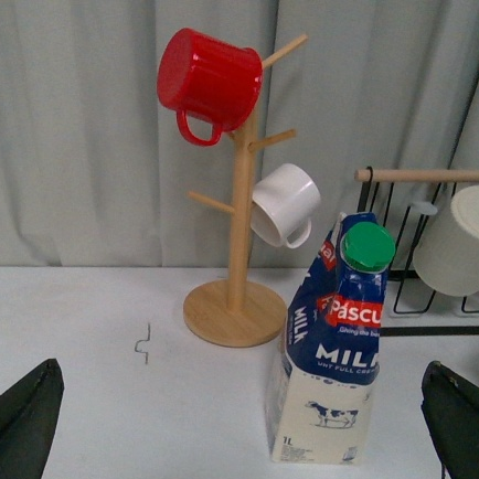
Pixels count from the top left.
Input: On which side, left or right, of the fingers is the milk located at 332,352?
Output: Right
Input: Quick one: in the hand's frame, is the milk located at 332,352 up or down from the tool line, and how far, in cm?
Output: 12.6cm down
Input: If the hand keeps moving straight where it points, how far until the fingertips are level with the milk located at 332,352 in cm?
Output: About 15.2cm
